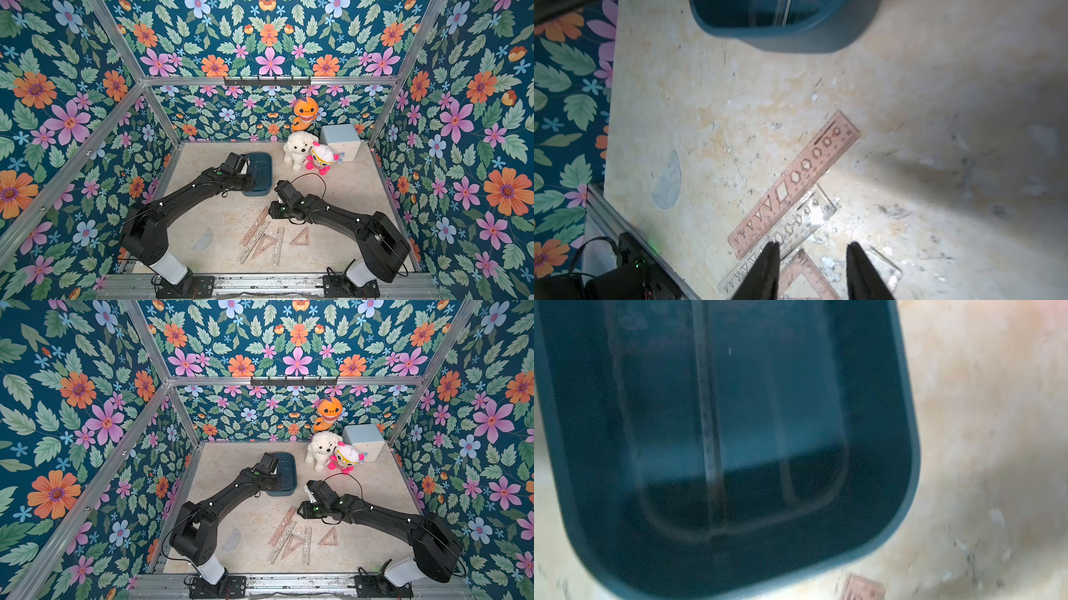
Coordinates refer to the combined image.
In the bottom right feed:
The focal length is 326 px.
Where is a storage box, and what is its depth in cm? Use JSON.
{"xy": [890, 354], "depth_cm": 17.2}
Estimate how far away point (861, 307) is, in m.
0.190
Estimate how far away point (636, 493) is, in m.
0.190
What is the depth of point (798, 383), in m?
0.220
